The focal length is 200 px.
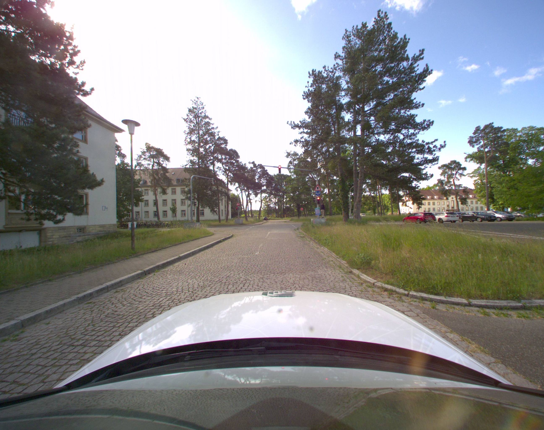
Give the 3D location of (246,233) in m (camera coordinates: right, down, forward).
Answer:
(-2.81, 1.88, 19.62)

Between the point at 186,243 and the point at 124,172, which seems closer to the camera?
the point at 186,243

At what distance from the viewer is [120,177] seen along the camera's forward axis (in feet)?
113

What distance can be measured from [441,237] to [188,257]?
9.55 m

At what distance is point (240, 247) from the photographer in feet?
34.1

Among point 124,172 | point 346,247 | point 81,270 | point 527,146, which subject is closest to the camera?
point 81,270

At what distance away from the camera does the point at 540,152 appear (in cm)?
2187

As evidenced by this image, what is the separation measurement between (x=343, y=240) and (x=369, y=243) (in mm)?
1100

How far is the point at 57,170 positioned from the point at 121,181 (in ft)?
98.3

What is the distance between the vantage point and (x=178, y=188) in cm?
6382

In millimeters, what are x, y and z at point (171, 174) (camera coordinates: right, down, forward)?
(-35202, -13100, 69001)

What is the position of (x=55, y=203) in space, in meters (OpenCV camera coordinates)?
(-11.22, -0.49, 10.37)

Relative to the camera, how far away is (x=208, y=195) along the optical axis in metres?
40.5

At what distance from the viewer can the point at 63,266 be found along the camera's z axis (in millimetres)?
5809

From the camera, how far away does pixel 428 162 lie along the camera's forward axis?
2056 cm

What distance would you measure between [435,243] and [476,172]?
304 ft

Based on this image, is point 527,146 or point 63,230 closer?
point 63,230

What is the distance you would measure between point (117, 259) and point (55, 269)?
1.76m

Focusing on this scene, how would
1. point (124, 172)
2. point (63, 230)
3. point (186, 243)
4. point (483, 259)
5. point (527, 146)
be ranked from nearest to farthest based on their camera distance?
point (483, 259) → point (186, 243) → point (63, 230) → point (124, 172) → point (527, 146)

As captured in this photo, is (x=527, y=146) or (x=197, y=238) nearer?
(x=197, y=238)

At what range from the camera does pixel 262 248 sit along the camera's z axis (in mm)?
9816

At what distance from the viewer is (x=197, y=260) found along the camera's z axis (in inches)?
309

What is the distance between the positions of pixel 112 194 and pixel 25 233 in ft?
28.2
